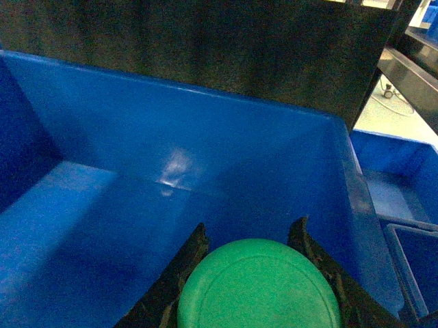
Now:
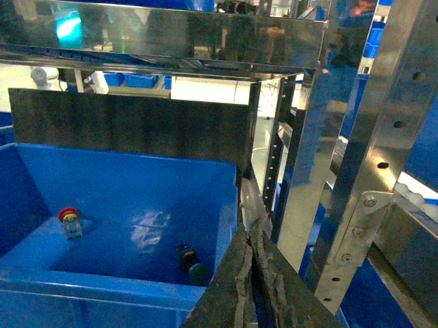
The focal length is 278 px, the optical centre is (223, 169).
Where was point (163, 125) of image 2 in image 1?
[227, 38]
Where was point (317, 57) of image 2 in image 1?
out of view
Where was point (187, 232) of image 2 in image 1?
[245, 209]
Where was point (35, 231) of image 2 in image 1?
[41, 181]
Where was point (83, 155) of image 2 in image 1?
[97, 80]
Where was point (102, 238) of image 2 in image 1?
[127, 204]
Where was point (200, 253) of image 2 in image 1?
hidden
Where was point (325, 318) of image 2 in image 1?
on the gripper
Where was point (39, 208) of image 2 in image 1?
[45, 147]
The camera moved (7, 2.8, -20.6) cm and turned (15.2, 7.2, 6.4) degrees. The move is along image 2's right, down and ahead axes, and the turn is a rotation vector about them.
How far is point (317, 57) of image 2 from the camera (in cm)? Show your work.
In image 1: out of view, so can't triangulate
Depth ≈ 22.2 cm
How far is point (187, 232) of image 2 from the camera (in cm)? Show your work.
In image 1: (245, 209)
Lens distortion: small
Without the rotation = (245, 209) rotated by (-15.2, -7.2, -6.4) degrees = (219, 288)
Shift in y = 288 - 232 = 56 px
Pixels from centre = 288 - 169 = 119 px
Depth = (focal length * move down - pixels from centre * move ahead) / shift = (278 * 2.8 - 119 * (-20.6)) / 56 = (778.4 - (-2451.4)) / 56 = 3229.8 / 56 = 57.7 cm
